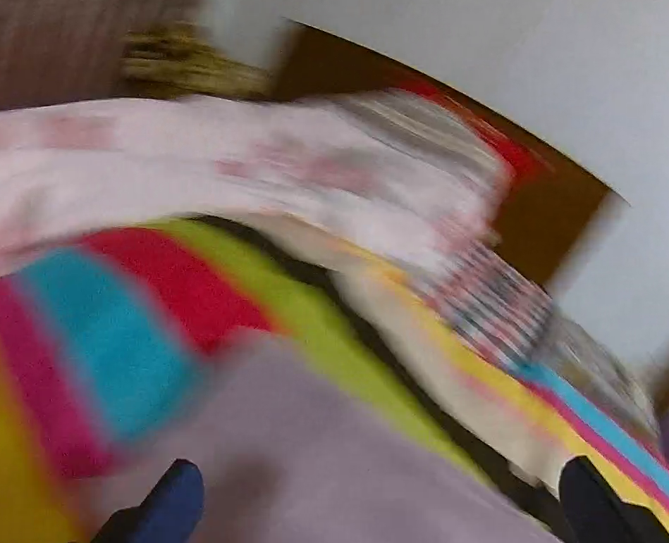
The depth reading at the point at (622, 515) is 6 centimeters.
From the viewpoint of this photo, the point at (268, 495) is 16 centimeters away.
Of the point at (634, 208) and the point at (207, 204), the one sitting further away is the point at (634, 208).
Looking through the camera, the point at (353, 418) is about 21 centimeters away.
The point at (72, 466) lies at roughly 14 centimeters from the camera.
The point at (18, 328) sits 19 centimeters from the camera.
